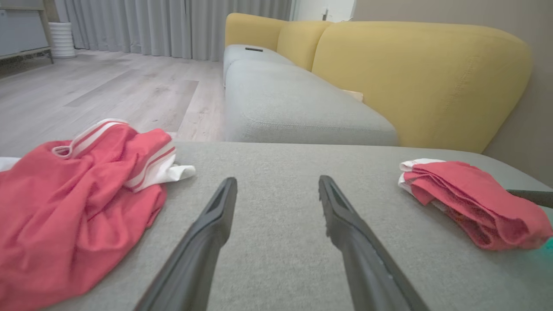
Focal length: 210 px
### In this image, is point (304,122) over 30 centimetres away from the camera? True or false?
true

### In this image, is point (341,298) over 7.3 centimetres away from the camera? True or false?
true

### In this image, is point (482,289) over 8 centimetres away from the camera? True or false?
true

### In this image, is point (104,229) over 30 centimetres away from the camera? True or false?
false

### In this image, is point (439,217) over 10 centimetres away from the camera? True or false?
true

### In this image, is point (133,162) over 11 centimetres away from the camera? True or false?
true

